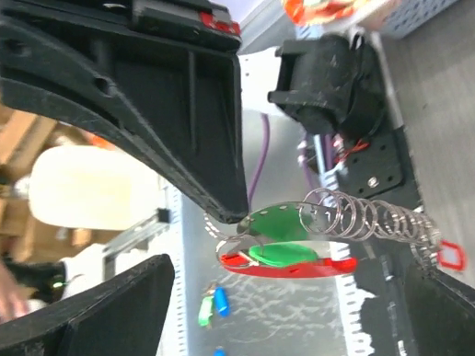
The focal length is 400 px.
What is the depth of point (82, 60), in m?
0.156
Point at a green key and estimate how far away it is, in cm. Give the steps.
Position in the image: (278, 254)
Edge pixels: (249, 255), (317, 255)
Size in the image = 317 - 249 = 68 px
Real size ≈ 3.6 cm
Depth = focal length · real size / size in the image = 400 · 3.6 / 68 = 21.2 cm
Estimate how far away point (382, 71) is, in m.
0.493
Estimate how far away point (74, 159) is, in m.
1.636
